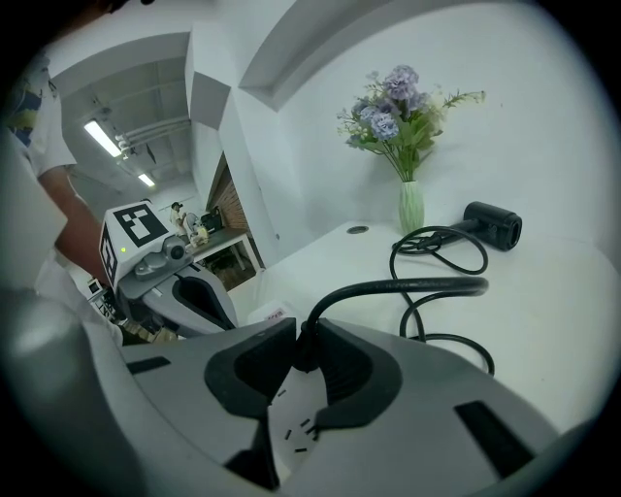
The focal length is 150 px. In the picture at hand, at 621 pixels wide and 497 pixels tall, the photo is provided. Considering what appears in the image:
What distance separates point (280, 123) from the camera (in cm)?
57.3

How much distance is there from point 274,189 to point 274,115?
0.379m

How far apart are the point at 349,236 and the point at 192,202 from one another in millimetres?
4834

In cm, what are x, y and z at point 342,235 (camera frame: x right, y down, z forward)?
(9.3, -3.3, 44.3)

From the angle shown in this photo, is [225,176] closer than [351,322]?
No

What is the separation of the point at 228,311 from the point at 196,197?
16.062 ft

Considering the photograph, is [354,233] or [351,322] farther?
[354,233]

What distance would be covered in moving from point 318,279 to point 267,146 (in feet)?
2.042

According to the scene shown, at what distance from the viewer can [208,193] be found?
232.3cm

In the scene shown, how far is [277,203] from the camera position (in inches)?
25.23

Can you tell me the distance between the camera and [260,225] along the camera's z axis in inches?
30.27

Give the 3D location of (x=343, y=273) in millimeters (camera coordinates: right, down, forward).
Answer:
(59, 51, 268)

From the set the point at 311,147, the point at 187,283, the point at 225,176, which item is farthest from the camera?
the point at 225,176

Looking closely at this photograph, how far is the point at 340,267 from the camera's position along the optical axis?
0.942 feet

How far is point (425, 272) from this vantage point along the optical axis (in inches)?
7.88

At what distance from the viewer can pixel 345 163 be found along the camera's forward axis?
462mm

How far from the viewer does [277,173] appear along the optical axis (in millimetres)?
614

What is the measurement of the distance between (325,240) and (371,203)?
20.4 centimetres

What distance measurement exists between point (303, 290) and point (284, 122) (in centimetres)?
72.8

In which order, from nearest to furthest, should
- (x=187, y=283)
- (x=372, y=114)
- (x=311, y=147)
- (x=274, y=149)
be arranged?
(x=187, y=283)
(x=372, y=114)
(x=311, y=147)
(x=274, y=149)

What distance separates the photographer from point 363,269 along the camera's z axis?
0.261 metres

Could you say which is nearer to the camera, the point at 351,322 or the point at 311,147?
the point at 351,322

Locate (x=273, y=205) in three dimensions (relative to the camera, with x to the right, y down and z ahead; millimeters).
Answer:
(-171, -181, 630)
